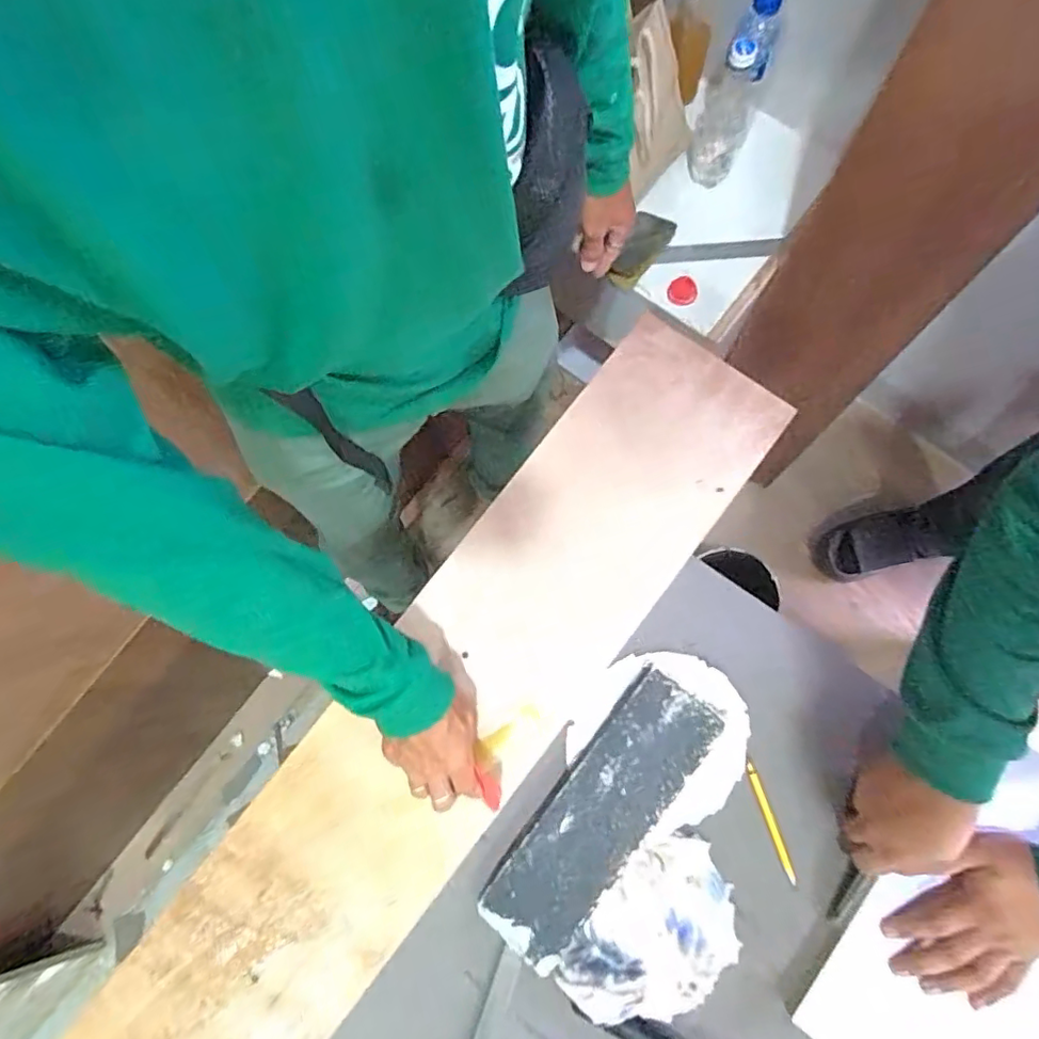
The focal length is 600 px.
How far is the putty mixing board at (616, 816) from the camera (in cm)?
60.5
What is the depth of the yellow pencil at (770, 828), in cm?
61.3
